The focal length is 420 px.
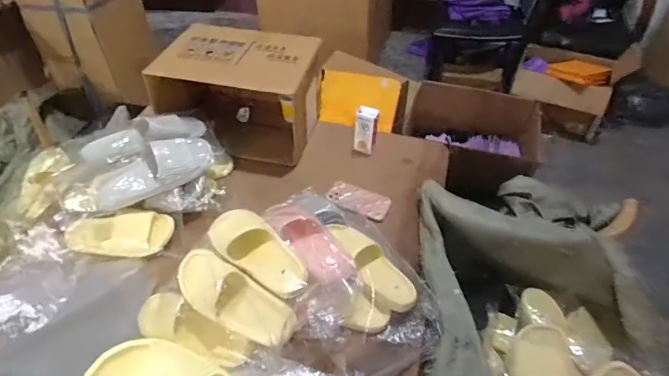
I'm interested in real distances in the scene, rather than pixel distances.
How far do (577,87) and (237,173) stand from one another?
1661 millimetres

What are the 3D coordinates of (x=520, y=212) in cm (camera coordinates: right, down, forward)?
(45.1, 5.9, 100.5)

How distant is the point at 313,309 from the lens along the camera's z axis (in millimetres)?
736

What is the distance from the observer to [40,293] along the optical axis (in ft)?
2.591

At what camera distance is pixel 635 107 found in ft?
6.652

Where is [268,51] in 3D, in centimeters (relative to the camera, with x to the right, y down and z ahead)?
(-16.9, -34.8, 105.7)

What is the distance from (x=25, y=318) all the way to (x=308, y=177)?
0.672 metres

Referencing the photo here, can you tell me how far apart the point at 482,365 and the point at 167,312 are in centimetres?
59.0

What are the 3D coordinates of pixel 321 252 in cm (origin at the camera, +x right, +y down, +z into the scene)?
(-2.4, 12.1, 77.6)

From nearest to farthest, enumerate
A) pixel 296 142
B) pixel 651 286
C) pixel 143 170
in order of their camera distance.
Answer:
1. pixel 143 170
2. pixel 296 142
3. pixel 651 286

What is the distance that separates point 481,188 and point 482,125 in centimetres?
50.5

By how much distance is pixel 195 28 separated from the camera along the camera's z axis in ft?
3.702

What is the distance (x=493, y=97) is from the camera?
1482 mm

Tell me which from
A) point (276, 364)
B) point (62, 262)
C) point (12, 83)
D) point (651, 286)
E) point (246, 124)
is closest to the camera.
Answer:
point (276, 364)

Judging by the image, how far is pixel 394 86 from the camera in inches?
53.52

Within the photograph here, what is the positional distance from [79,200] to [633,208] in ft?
4.039

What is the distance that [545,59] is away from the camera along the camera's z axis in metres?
1.942

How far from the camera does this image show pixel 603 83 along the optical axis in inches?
73.02

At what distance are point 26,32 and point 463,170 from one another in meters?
1.975

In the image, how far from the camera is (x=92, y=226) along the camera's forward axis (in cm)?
93.3

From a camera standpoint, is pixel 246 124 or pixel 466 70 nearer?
pixel 246 124

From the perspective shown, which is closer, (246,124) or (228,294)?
(228,294)

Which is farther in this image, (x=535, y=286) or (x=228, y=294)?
(x=535, y=286)
